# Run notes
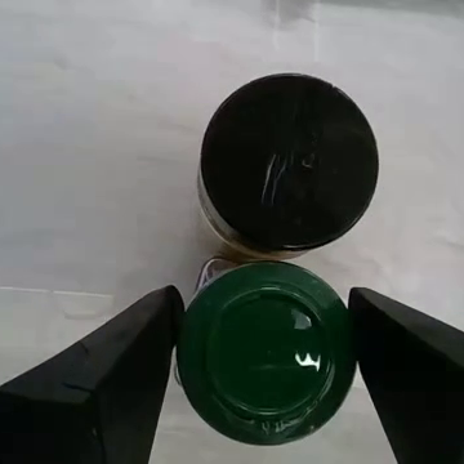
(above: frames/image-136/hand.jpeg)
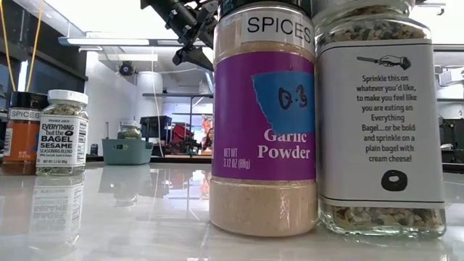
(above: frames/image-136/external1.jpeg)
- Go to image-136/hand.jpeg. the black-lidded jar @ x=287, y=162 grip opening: 4.2 cm
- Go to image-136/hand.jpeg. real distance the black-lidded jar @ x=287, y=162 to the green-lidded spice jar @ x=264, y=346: 4.3 cm
